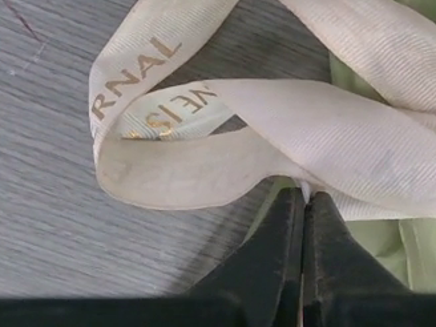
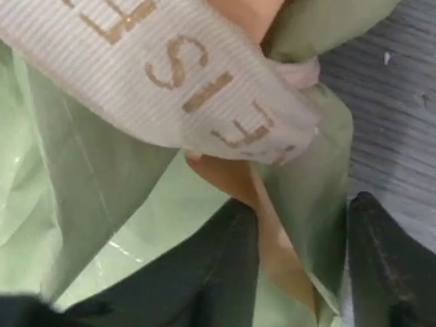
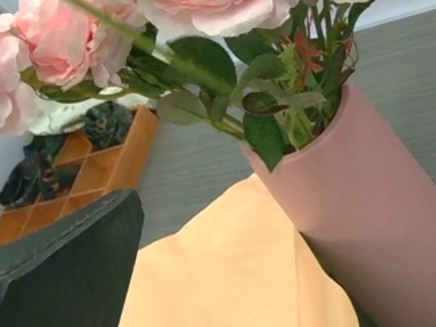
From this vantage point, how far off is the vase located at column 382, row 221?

39.4 cm

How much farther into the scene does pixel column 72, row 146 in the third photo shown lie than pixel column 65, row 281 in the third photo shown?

94.2 cm

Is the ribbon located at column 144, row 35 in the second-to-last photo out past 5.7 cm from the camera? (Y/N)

Y

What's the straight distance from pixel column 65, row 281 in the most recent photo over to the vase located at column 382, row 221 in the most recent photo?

31.6 cm

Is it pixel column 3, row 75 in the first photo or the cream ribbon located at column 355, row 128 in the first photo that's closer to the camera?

The cream ribbon located at column 355, row 128 in the first photo

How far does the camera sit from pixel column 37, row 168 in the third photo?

104.6 cm

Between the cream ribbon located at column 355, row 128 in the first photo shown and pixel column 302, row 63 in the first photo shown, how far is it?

5.6 cm

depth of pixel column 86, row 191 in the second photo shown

11.3 cm

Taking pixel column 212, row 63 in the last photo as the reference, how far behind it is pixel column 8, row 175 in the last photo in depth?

79.3 cm

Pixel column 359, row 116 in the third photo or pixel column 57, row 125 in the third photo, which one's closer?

Pixel column 359, row 116 in the third photo

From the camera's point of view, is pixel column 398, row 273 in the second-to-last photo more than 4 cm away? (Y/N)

Y

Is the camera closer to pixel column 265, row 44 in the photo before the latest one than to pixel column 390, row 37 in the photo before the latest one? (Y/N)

Y

